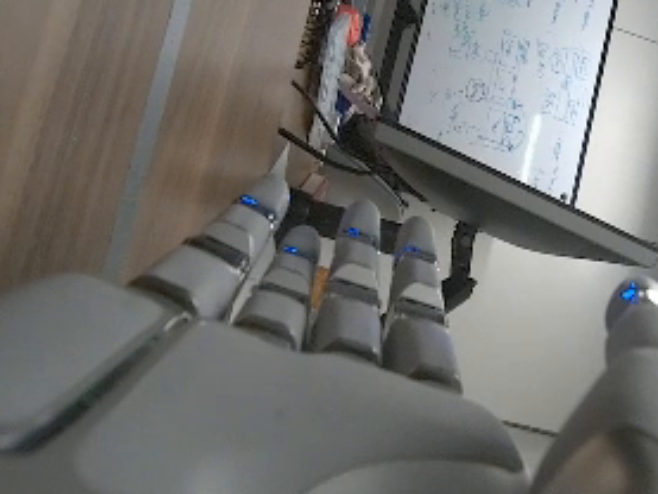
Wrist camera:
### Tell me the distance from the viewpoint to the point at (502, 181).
Close to 58.3 centimetres.

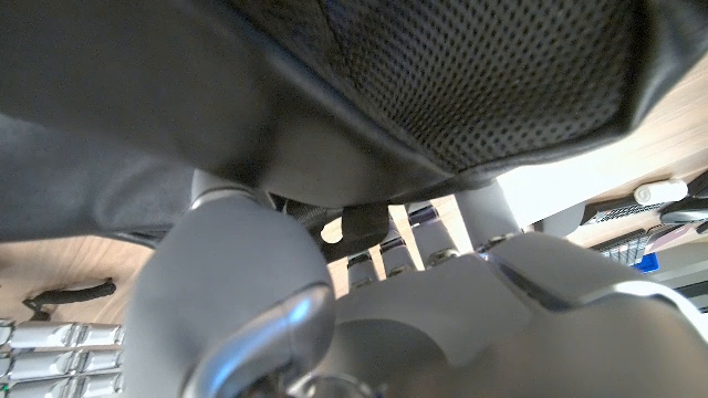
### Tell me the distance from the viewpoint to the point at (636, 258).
Close to 70.8 centimetres.

